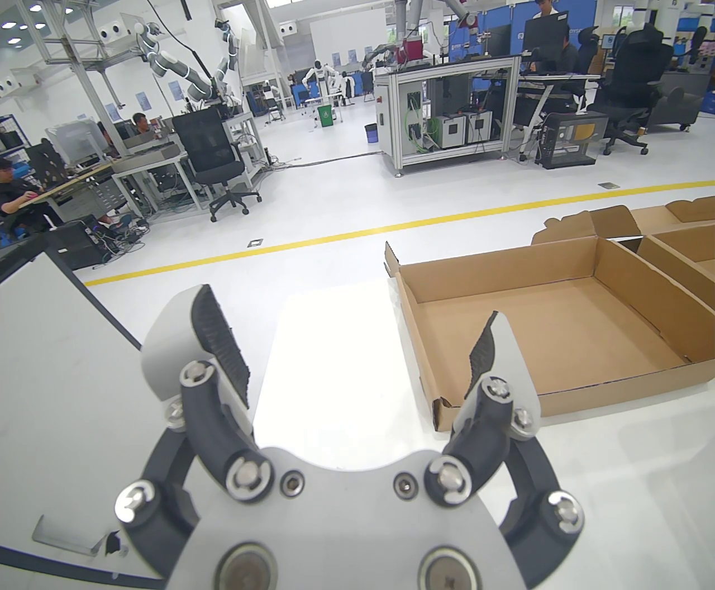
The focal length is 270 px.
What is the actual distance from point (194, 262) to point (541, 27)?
3.808 m

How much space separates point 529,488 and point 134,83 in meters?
5.373

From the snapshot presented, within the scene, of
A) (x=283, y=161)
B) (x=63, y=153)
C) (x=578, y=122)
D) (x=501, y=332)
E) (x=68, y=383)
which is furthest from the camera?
(x=283, y=161)

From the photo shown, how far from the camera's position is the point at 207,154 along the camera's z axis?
9.290ft

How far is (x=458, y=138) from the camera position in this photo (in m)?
2.838

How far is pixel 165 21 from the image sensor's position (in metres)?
3.154

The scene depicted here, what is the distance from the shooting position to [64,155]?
283.4 cm

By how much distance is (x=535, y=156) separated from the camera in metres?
2.691

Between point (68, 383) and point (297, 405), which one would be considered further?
point (68, 383)

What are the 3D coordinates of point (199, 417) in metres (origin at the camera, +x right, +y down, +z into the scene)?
(-0.042, 0.033, 0.073)

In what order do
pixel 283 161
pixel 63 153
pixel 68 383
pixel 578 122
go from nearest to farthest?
1. pixel 68 383
2. pixel 578 122
3. pixel 63 153
4. pixel 283 161

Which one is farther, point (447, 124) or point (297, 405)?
point (447, 124)

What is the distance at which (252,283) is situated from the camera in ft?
6.132

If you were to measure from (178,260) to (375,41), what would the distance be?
572.5 cm

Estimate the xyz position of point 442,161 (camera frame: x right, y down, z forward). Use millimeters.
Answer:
(1088, -1578, 3053)

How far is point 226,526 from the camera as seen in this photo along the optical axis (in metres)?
0.054

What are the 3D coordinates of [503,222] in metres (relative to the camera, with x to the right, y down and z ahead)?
(1.134, -0.548, 1.919)

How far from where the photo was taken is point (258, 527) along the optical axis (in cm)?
5.4

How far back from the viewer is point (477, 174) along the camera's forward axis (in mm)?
2623

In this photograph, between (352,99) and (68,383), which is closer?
(68,383)

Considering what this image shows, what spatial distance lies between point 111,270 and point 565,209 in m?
3.954

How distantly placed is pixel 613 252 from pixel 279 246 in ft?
6.986

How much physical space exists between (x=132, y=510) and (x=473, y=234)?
210.2 centimetres
